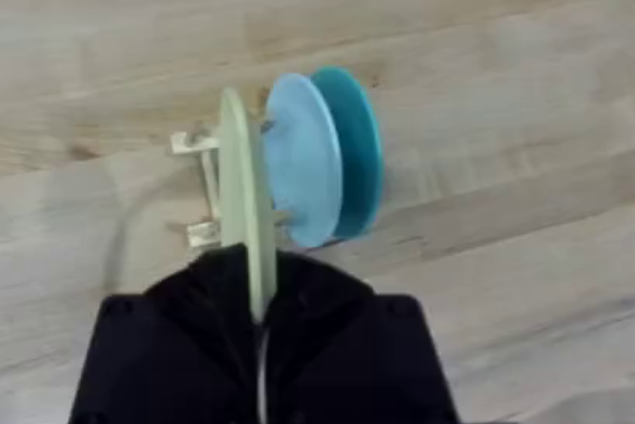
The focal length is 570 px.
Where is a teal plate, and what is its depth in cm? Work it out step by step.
Location: (343, 93)
Endpoints: (339, 67), (364, 230)
Span in pixels = sqrt((364 - 339)**2 + (230 - 67)**2) = 165 px
Real span ~ 10.1 cm
Distance = focal length * real span / span in pixels = 570 * 10.1 / 165 = 34.9 cm
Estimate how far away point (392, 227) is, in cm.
45.1
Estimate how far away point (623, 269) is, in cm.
48.4
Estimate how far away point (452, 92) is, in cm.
46.9
